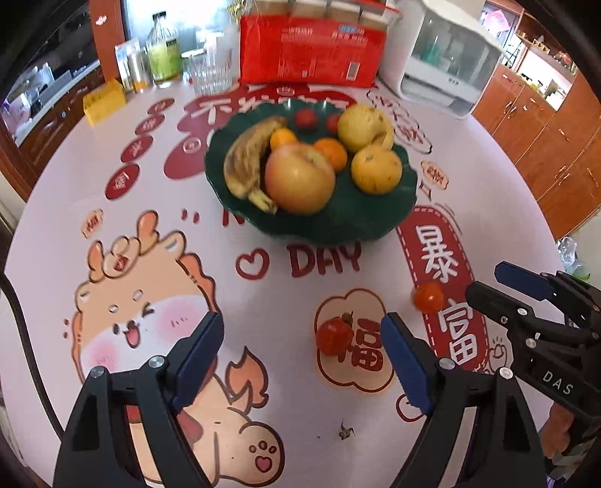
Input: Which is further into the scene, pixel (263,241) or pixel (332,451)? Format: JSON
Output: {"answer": "pixel (263,241)"}
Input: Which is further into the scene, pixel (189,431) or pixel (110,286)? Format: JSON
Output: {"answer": "pixel (110,286)"}
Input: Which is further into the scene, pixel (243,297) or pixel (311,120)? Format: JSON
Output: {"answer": "pixel (311,120)"}
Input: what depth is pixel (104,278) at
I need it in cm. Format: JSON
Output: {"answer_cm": 17.0}
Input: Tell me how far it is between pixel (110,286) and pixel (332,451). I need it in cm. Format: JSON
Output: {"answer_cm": 24.6}
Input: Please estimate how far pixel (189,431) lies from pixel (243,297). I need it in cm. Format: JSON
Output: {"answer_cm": 12.6}
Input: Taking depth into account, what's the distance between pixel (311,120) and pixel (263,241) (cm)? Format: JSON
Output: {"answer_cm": 17.3}
